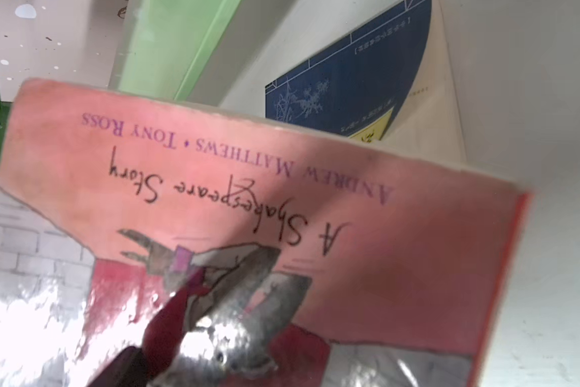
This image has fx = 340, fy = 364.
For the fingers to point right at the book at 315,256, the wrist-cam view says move up.
